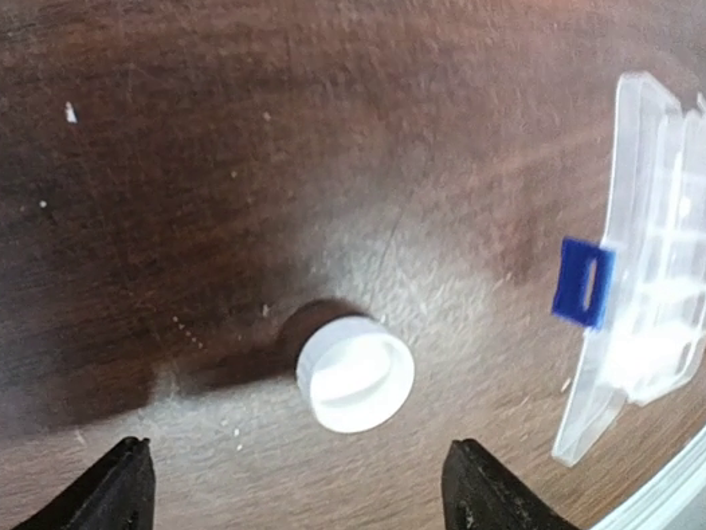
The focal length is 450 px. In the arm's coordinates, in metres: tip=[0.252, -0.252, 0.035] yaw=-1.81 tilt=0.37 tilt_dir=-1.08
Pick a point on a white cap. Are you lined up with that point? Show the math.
White cap: at (356, 368)
Where the gripper would land: (272, 406)
Offset right in the picture: about 0.020 m
Offset up in the picture: about 0.015 m
Picture right, in the arm's axes = (cos(yaw), sin(yaw)) = (cos(-1.81), sin(-1.81)) = (-0.237, -0.972)
Picture up, in the arm's axes = (-sin(yaw), cos(yaw)) = (0.972, -0.237)
Move = offset right * picture right + offset up * picture up = 0.020 * (-0.237, -0.972) + 0.015 * (0.972, -0.237) = (0.010, -0.023) m
Goal = tip + move = (0.252, -0.252) + (0.010, -0.023) = (0.262, -0.275) m
Distance to move = sqrt(0.010^2 + (-0.023)^2) = 0.025 m
Lined up (within 0.02 m)? 0.025 >= 0.02, so no
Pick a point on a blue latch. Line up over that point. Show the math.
Blue latch: at (580, 297)
Where the gripper would land: (272, 406)
Offset right in the picture: about 0.088 m
Offset up in the picture: about 0.030 m
Picture right, in the arm's axes = (cos(yaw), sin(yaw)) = (cos(-1.81), sin(-1.81)) = (-0.237, -0.972)
Picture up, in the arm's axes = (-sin(yaw), cos(yaw)) = (0.972, -0.237)
Move = offset right * picture right + offset up * picture up = 0.088 * (-0.237, -0.972) + 0.030 * (0.972, -0.237) = (0.008, -0.093) m
Goal = tip + move = (0.252, -0.252) + (0.008, -0.093) = (0.260, -0.345) m
Distance to move = sqrt(0.008^2 + (-0.093)^2) = 0.093 m
Already lined up (within 0.02 m)? 0.093 >= 0.02, so no
